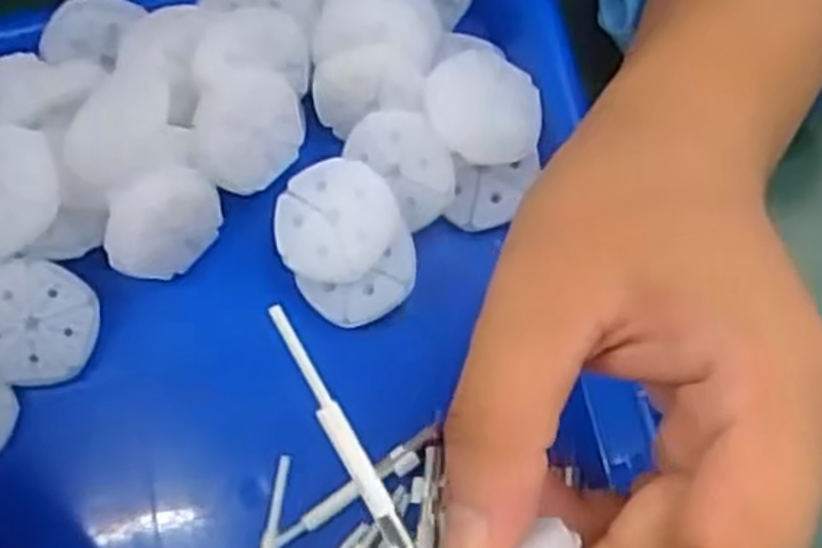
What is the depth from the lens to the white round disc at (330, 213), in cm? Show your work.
Opposite edges: (273, 221), (402, 221)
Actual size parallel to the image plane ≈ 3.9 cm
Apparent size = 402 - 273 = 129 px
Focal length ≈ 970 px
Depth = focal length * actual size / apparent size = 970 * 3.9 / 129 = 29.3 cm
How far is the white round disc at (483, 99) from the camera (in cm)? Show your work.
Opposite edges: (483, 45), (483, 167)
Actual size parallel to the image plane ≈ 3.8 cm
Apparent size = 167 - 45 = 122 px
Depth = focal length * actual size / apparent size = 970 * 3.8 / 122 = 30.2 cm
